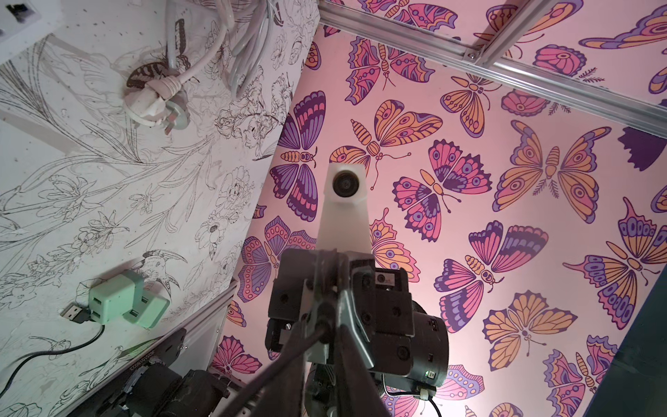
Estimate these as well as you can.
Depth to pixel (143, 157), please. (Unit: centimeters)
26.8
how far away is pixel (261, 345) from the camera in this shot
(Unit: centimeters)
70.0
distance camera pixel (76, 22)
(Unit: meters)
0.175
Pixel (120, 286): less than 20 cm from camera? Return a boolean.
False
